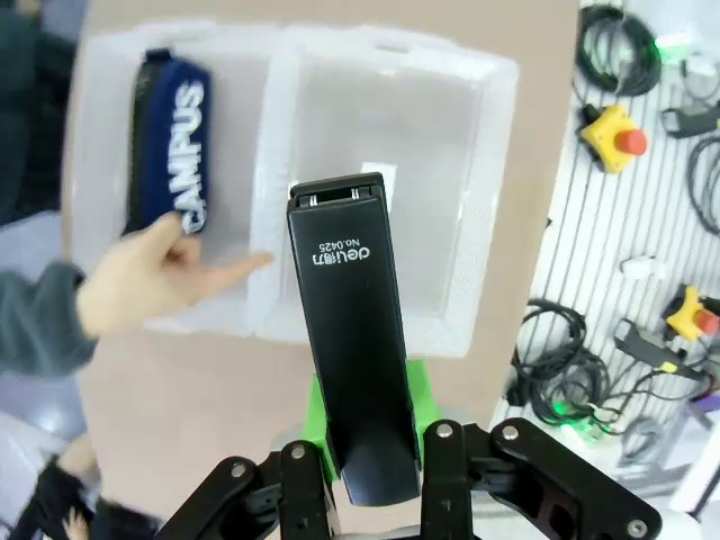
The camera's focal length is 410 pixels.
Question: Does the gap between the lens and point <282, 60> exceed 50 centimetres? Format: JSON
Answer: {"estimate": false}

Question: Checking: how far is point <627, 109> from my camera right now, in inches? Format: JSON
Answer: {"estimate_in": 18.2}

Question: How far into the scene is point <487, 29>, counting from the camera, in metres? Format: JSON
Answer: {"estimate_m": 0.362}

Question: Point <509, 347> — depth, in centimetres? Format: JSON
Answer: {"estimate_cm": 46.4}

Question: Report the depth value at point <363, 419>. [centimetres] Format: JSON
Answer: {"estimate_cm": 13.1}

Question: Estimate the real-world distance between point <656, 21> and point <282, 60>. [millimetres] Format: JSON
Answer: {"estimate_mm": 554}

